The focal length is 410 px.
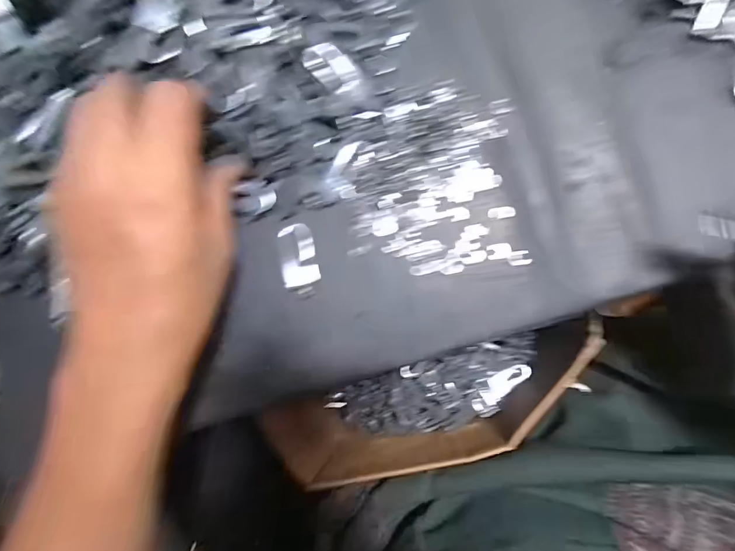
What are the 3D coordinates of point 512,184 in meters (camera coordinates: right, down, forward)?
(0.084, -0.052, 0.233)

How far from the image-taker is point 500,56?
237 millimetres

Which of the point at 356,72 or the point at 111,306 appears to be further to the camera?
the point at 356,72

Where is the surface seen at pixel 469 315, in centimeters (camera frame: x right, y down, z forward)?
(6.0, 2.3, 24.0)

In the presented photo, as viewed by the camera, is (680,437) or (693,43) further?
(680,437)

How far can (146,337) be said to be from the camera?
0.573ft

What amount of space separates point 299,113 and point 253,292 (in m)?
0.106

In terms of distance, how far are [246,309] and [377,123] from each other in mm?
133

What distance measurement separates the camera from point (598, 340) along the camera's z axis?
302 mm

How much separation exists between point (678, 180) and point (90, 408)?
30.7 centimetres

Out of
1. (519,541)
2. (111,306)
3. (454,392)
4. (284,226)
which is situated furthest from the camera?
(454,392)

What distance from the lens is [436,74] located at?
0.239 m

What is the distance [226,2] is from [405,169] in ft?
0.421

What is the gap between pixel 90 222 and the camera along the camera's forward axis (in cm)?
16.0

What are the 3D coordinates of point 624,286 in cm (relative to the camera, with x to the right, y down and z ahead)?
(14.5, 0.6, 22.6)

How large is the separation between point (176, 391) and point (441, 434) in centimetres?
27.3

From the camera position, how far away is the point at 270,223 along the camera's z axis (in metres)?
0.248

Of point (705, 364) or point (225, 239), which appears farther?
point (705, 364)

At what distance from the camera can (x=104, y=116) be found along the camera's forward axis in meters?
0.183

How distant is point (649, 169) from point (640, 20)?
0.087 meters

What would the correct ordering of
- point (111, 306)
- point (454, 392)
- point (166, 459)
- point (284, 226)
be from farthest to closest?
point (454, 392)
point (284, 226)
point (166, 459)
point (111, 306)

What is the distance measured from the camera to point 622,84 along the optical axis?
0.229m

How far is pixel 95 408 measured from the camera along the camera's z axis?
6.75 inches
